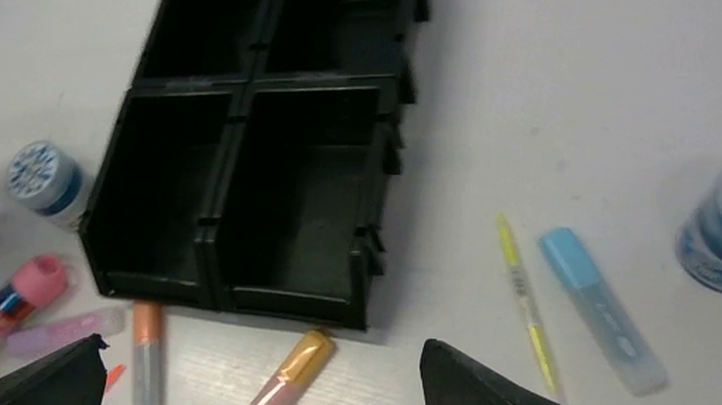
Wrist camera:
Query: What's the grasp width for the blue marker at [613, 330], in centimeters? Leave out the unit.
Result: 2.5
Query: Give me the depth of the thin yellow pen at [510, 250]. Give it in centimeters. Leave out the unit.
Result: 40.3
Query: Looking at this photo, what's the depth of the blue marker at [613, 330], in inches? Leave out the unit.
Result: 14.0
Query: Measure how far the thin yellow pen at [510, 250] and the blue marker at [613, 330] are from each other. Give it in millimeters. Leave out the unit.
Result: 87
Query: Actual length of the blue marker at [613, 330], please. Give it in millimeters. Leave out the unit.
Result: 119
